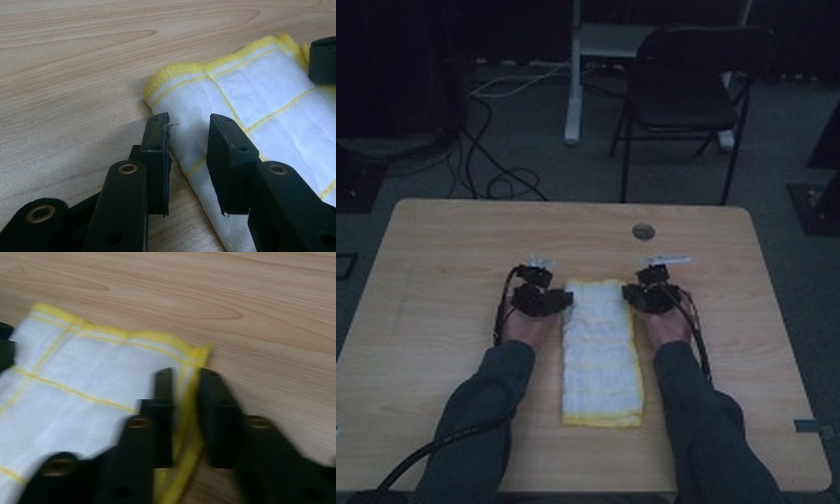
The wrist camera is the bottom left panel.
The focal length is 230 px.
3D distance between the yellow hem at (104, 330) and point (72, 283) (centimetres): 7.7
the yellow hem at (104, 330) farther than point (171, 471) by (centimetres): 5.0
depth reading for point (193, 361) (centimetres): 10.3
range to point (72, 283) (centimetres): 17.9
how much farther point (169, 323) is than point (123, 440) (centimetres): 8.2
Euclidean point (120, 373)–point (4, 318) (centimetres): 13.1
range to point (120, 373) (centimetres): 10.7
